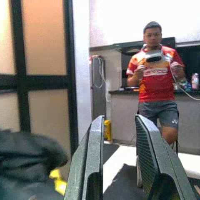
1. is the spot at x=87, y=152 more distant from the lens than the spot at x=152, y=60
No.
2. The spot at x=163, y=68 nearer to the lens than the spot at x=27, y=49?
No.
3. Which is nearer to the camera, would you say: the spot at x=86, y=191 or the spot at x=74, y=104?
spot at x=86, y=191
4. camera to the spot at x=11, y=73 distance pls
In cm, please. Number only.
82.6
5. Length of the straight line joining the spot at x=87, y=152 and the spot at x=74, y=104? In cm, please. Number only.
106.4
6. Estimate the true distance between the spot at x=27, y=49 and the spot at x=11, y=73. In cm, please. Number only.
15.2
